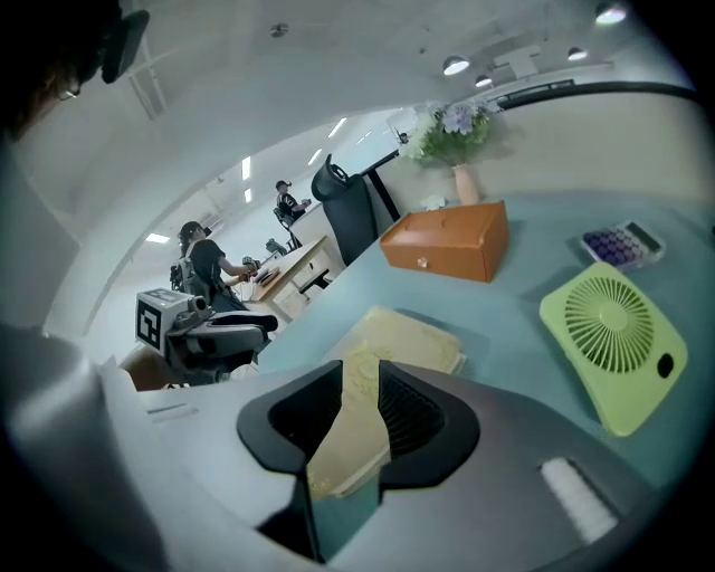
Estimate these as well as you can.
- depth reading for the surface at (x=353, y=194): 26.6 inches
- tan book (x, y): (x=409, y=335)
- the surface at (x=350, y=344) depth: 9.3 inches
